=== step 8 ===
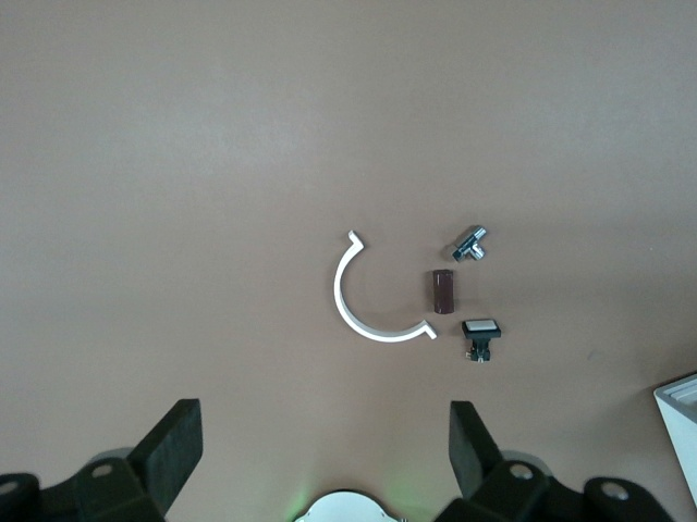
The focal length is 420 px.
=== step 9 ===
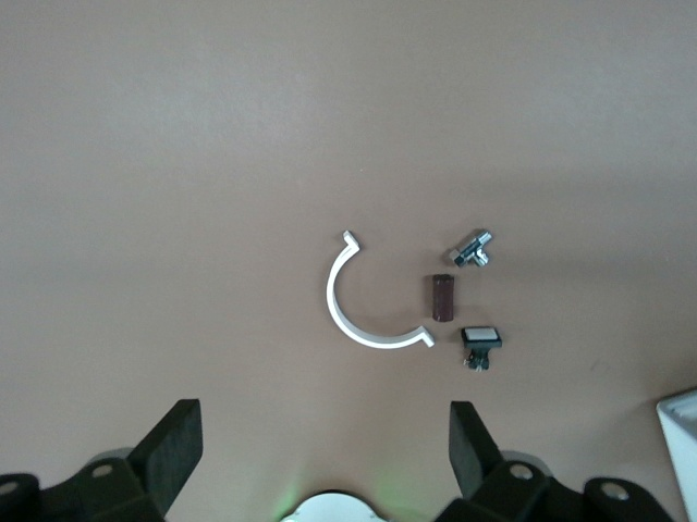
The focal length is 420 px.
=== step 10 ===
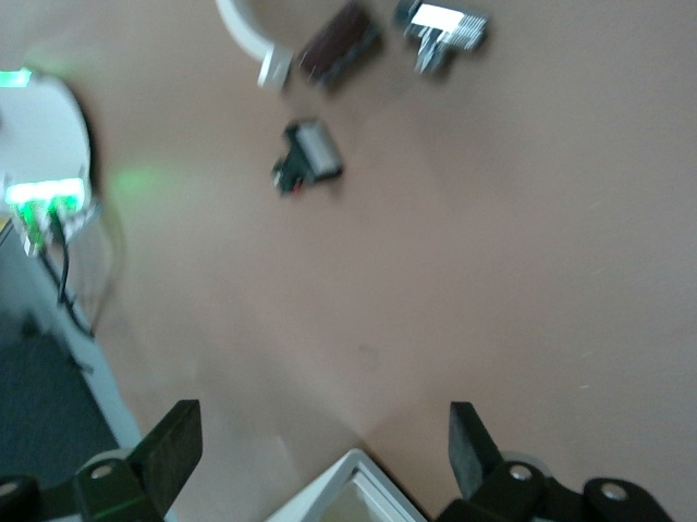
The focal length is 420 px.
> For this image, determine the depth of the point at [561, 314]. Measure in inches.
11.4 inches
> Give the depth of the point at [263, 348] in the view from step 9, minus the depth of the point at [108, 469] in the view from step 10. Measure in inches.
20.9 inches
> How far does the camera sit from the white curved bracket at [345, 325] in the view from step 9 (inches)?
23.5 inches
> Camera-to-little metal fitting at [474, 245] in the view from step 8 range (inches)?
23.4 inches
